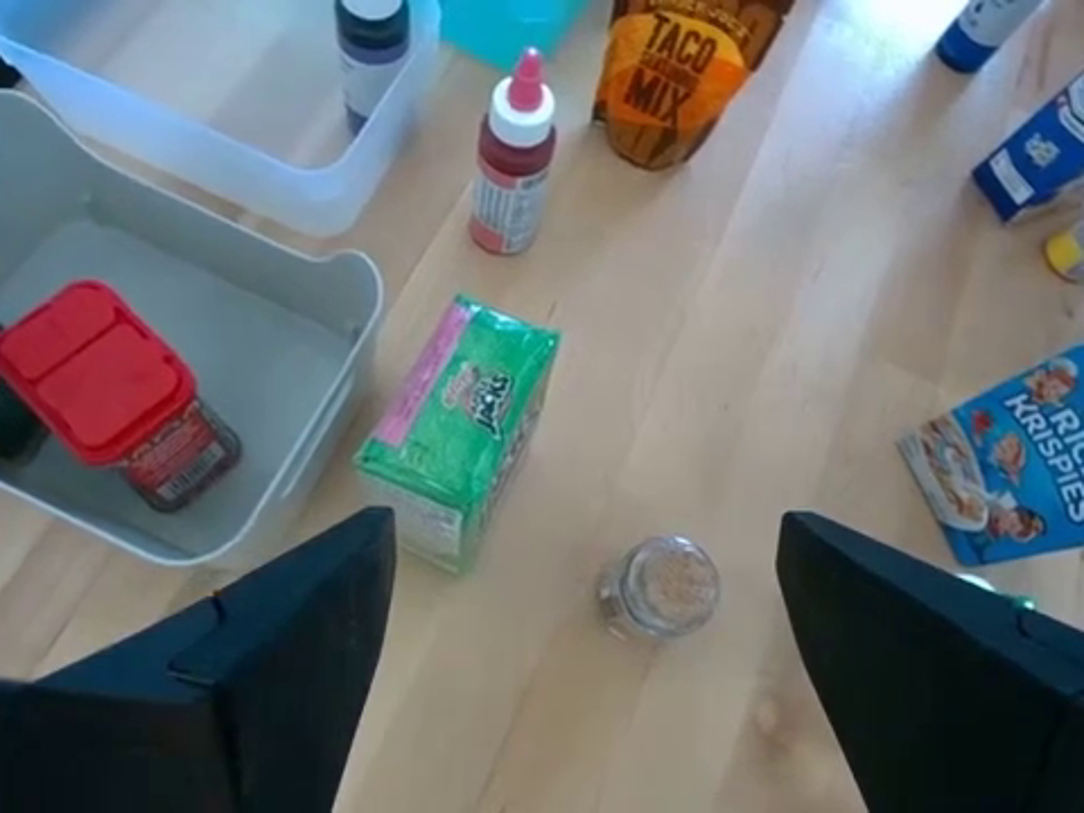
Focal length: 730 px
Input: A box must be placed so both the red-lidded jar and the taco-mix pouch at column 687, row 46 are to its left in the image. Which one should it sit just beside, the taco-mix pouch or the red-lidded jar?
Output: the taco-mix pouch
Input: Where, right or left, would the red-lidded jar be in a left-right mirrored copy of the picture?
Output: right
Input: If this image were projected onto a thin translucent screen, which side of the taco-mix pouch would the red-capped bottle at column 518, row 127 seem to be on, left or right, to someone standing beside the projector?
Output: left
